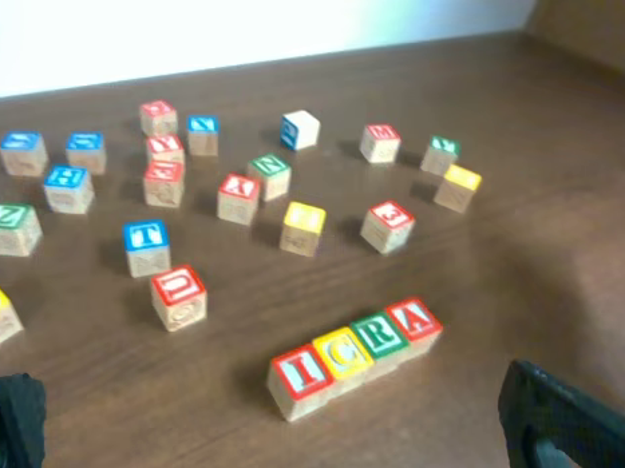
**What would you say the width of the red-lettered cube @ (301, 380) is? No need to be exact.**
4 cm

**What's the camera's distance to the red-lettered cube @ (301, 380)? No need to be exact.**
Roughly 26 cm.

